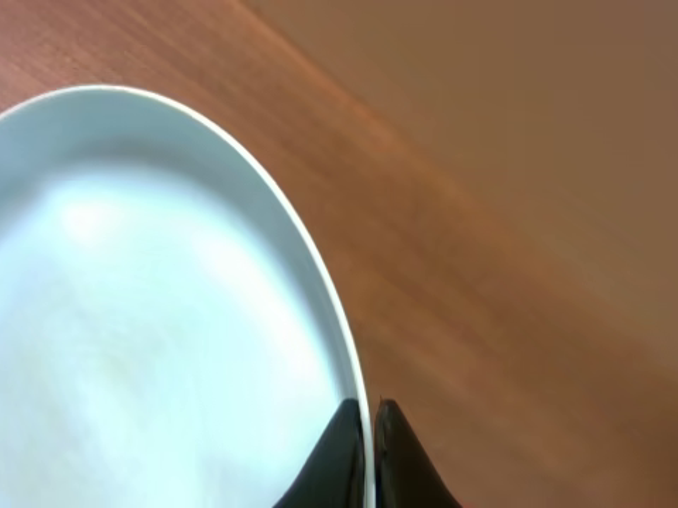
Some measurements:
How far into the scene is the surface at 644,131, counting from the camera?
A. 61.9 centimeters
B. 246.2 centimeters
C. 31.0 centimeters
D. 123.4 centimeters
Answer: C
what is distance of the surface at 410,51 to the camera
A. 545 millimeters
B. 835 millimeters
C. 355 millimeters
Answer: C
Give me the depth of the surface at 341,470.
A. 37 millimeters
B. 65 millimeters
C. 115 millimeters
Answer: B
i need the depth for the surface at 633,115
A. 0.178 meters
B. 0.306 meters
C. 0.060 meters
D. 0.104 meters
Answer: B
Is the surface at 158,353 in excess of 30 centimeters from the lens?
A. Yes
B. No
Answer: B
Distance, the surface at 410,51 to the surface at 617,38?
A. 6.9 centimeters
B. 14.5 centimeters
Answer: B
